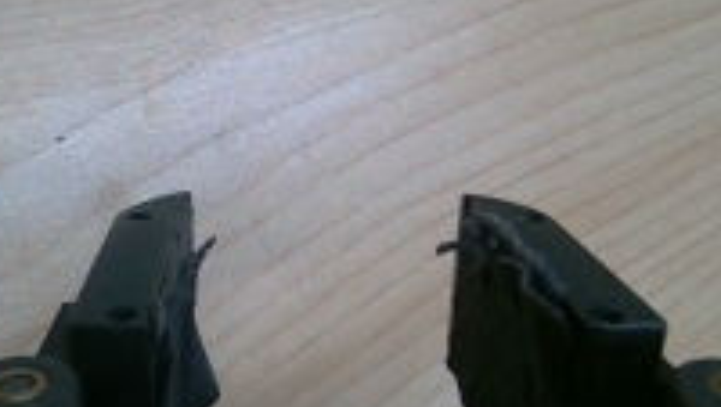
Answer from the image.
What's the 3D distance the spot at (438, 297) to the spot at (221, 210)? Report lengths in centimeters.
roughly 4.7 cm
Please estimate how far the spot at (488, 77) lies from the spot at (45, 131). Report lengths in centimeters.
roughly 9.7 cm
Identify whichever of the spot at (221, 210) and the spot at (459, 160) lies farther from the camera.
the spot at (459, 160)
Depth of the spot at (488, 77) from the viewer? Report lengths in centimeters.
roughly 17.7 cm
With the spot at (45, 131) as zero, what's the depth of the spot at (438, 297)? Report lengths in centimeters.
roughly 3.3 cm
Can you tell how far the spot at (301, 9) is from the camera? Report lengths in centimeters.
roughly 15.6 cm
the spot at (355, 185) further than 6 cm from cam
yes
